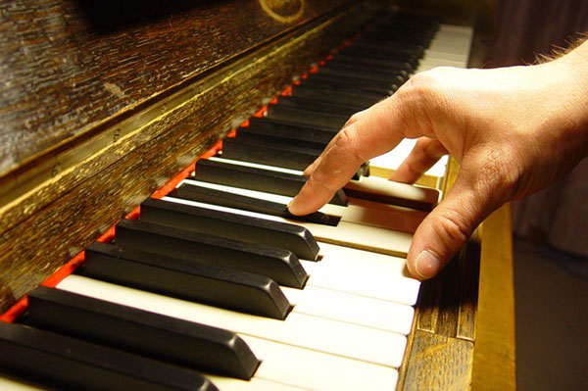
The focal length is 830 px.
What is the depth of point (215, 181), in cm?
43.8
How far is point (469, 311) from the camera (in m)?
0.360
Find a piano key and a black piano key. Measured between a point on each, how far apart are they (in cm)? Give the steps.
Piano key: at (258, 327), depth: about 32.6 cm
Black piano key: at (141, 331), depth: about 31.0 cm
Difference across the image: about 4.3 cm
Depth difference = 32.6 - 31.0 = 1.6 cm
Distance = sqrt(difference across the image^2 + depth difference^2) = sqrt(4.3^2 + 1.6^2) = 4.6 cm
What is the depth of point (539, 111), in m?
0.378
